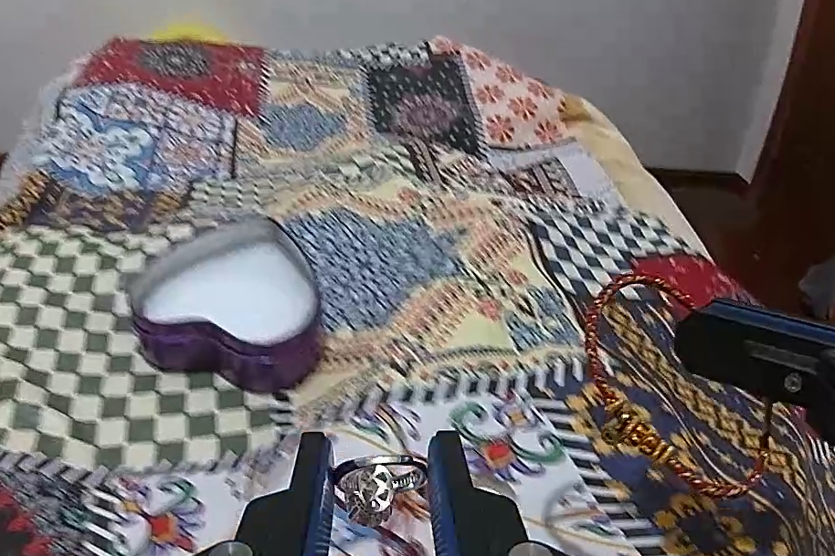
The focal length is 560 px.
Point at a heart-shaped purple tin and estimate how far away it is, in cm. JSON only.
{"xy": [232, 267], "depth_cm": 30.2}
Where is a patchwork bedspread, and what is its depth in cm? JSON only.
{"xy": [8, 447], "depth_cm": 20.7}
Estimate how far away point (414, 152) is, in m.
0.52
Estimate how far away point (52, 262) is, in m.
0.30
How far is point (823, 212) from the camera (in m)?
1.47
